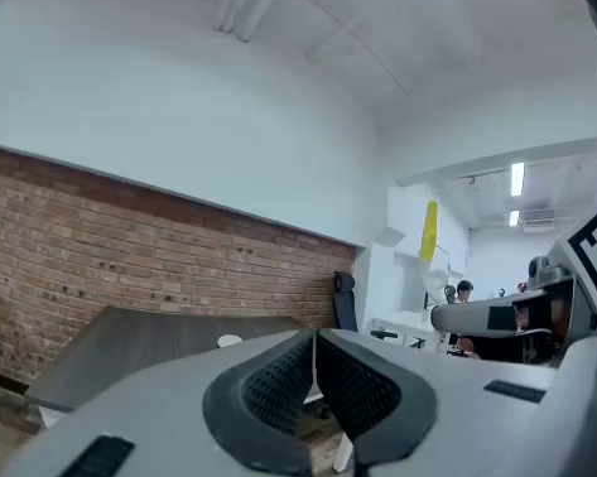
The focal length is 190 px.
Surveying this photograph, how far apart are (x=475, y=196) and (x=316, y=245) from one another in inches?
169.86

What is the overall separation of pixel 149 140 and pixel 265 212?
2.529 ft

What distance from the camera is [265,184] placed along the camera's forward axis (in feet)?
3.871

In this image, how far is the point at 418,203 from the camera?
2603mm

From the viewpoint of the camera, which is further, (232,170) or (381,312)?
(381,312)

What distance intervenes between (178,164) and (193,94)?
1.574 feet

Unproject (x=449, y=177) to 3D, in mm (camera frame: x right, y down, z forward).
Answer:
(1382, -567, 1400)

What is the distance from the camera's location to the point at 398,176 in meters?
1.650

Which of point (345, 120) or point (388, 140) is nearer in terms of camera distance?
point (345, 120)

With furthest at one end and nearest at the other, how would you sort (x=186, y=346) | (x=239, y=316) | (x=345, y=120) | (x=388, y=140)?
(x=388, y=140) > (x=345, y=120) > (x=239, y=316) > (x=186, y=346)

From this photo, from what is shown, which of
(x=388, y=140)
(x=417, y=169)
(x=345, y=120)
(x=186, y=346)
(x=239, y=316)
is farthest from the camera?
(x=388, y=140)

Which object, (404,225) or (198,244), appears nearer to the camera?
(198,244)

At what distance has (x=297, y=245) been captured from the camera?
1461mm

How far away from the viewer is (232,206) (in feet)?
3.470

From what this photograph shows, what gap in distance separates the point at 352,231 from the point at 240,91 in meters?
1.399

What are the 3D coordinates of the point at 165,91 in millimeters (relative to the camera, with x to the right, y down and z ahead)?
(-781, -840, 820)

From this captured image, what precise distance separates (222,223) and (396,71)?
223.9 cm

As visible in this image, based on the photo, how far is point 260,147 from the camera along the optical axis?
1.166 meters

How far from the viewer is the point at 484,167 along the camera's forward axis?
110.4cm

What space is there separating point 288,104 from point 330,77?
812 millimetres

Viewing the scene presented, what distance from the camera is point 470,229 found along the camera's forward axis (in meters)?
4.679

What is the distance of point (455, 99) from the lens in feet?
4.076

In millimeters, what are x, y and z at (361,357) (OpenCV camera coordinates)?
(27, 54, 74)
